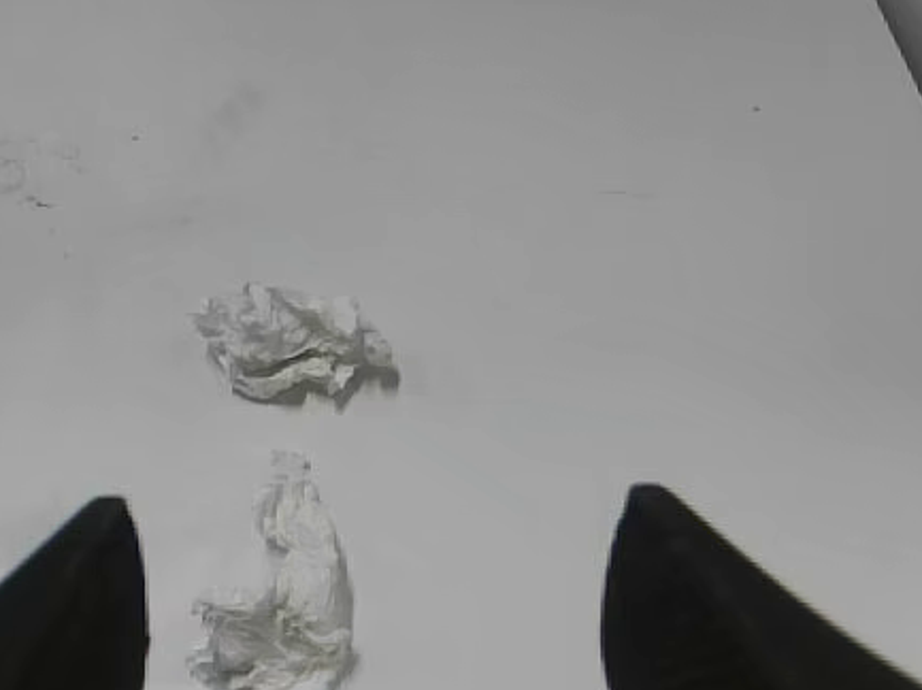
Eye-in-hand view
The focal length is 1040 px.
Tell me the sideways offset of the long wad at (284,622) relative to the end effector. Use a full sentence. The side offset from the fingertips to the long wad at (284,622) works out to 2.6 cm left.
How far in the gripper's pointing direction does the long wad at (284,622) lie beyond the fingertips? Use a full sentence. Measured along the approach axis, the fingertips are short of the long wad at (284,622) by 14.3 cm.
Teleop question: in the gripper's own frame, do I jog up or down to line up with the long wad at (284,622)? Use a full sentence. For pointing at the long wad at (284,622), the required vertical shift in the gripper's own frame is down.
